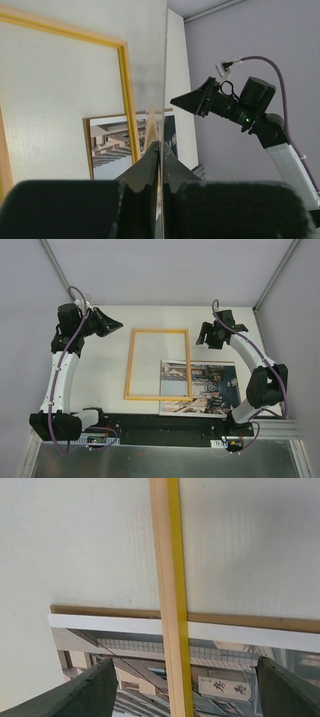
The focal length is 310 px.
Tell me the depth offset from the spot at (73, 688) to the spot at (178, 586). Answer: Roughly 15.6 cm.
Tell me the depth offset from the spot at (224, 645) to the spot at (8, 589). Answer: Roughly 10.6 cm.
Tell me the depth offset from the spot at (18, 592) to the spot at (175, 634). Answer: Roughly -9.7 cm.
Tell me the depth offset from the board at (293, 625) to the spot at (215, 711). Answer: Roughly 5.1 cm.
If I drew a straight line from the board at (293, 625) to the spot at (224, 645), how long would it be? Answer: Roughly 6.0 cm.
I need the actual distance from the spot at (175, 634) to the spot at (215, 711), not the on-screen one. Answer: Roughly 8.8 cm.
